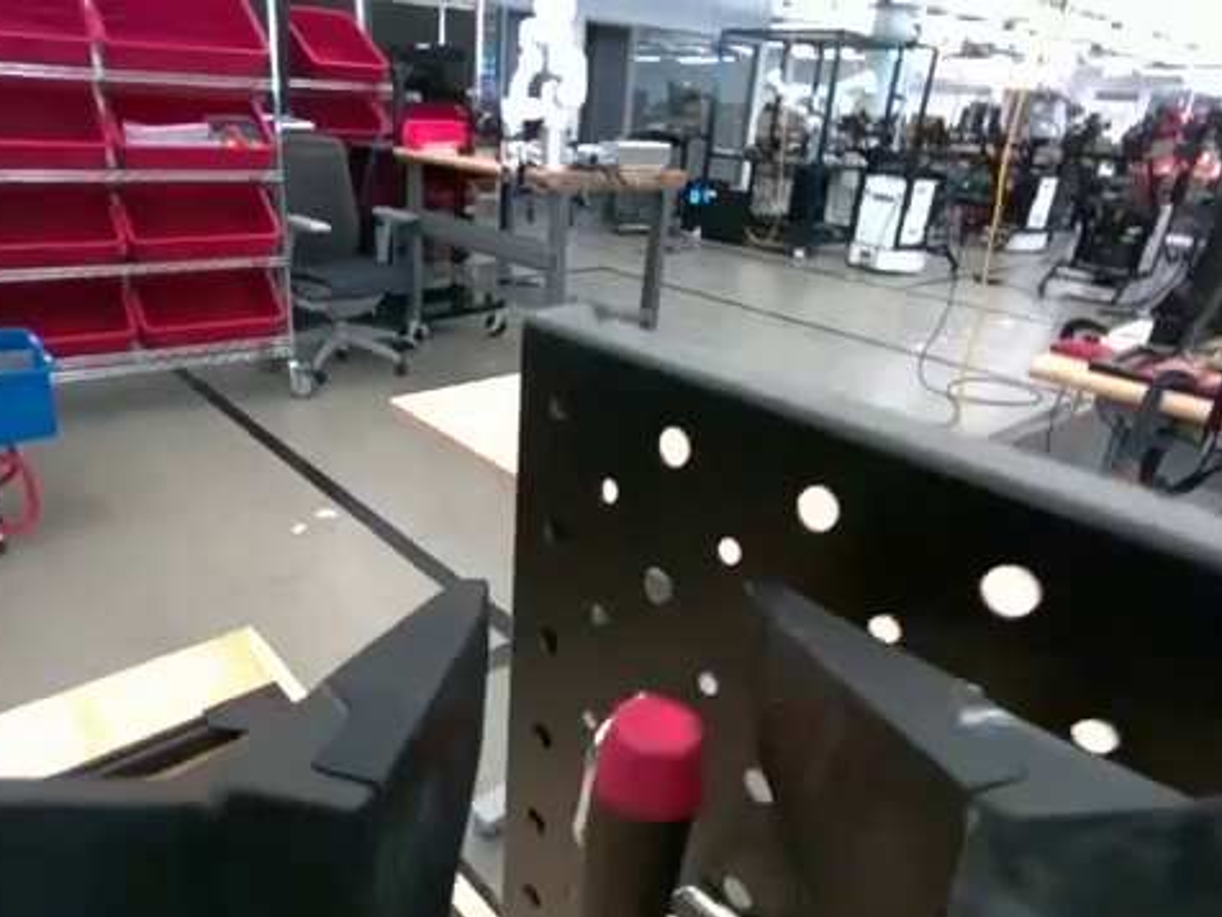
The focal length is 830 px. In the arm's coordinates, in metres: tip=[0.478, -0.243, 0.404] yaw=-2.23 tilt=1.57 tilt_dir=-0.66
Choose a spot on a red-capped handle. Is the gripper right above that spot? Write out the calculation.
Red-capped handle: pixel (645, 769)
Spot straight below the gripper: (617, 699)
Offset right in the picture ≈ 0.002 m
Offset up in the picture ≈ -0.010 m
Picture right, in the arm's axes = (cos(yaw), sin(yaw)) = (cos(-2.23), sin(-2.23)) = (-0.612, -0.790)
Picture up, in the arm's axes = (-sin(yaw), cos(yaw)) = (0.790, -0.612)
Move = offset right × picture right + offset up × picture up = 0.002 × (-0.612, -0.790) + (-0.010) × (0.790, -0.612) = (-0.009, 0.005) m
New position = tip + move = (0.478, -0.243) + (-0.009, 0.005) = (0.469, -0.238) m
Length of the move = √((-0.009)² + 0.005²) = 0.010 m
Lined up (within 0.02 m)? 0.010 < 0.02, so yes
